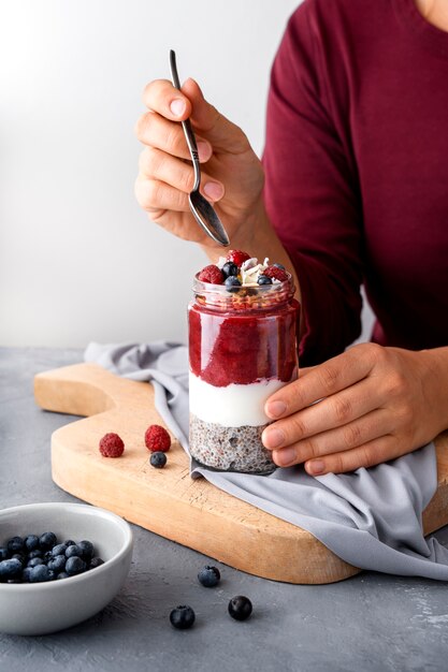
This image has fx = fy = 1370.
Q: How about the layered dessert, does it exceed 4 inches across?
A: No
Q: What is the maximum extent of the metal spoon?
A: close to 5.0 inches
Q: The layered dessert length?
A: 5.2 inches.
